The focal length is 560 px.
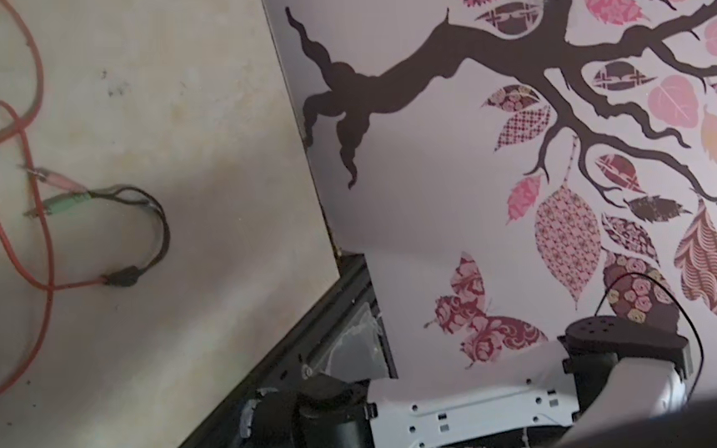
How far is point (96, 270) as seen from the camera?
19.34 inches

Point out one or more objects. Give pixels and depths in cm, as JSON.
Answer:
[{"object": "plugs", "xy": [56, 200], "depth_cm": 46.7}]

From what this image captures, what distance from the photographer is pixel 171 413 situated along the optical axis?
53.9cm

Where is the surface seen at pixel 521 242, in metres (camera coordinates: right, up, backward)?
(0.234, -0.023, -0.768)

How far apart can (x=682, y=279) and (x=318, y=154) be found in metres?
0.540

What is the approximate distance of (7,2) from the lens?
0.448 metres

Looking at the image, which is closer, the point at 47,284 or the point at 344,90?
the point at 47,284

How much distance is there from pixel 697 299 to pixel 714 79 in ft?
0.900

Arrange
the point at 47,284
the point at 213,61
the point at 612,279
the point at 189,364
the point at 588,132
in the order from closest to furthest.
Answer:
the point at 47,284, the point at 189,364, the point at 213,61, the point at 588,132, the point at 612,279

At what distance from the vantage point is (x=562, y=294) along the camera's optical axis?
76.9 cm

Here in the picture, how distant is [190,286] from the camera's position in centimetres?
57.4

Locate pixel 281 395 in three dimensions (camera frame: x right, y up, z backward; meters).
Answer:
(-0.073, -0.164, -0.606)

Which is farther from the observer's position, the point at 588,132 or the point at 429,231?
the point at 429,231

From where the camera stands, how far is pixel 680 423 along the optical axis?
0.208 ft

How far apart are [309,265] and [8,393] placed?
1.247 ft

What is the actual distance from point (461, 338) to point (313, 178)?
1.060ft

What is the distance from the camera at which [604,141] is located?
675 millimetres

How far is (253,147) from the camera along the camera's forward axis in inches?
26.90
